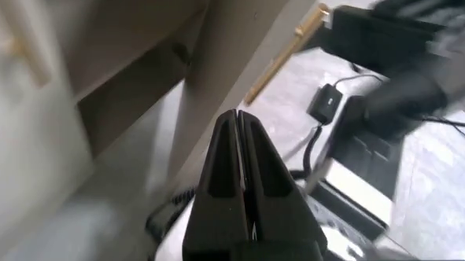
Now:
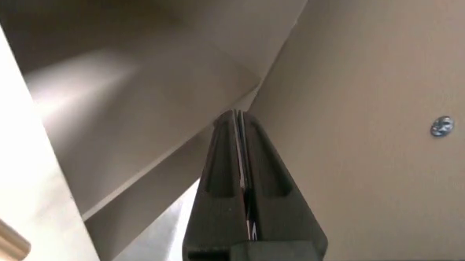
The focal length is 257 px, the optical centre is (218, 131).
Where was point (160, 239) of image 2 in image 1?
[141, 146]
